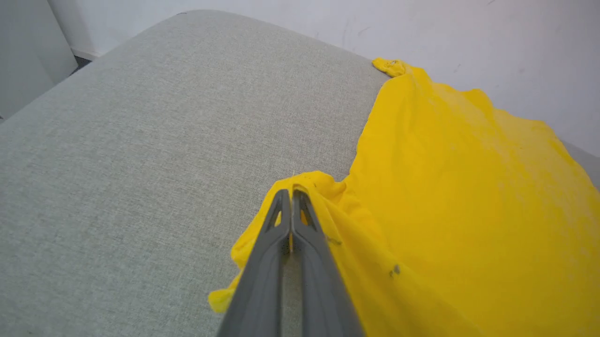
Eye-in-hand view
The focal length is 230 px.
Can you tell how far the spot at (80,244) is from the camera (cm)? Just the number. 13.4
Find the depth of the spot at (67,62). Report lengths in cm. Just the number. 67.4
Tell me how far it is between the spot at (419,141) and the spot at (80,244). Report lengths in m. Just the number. 0.284
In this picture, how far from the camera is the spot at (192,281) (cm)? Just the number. 13.4
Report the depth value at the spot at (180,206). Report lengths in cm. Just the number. 15.8
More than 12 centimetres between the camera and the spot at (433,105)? Yes
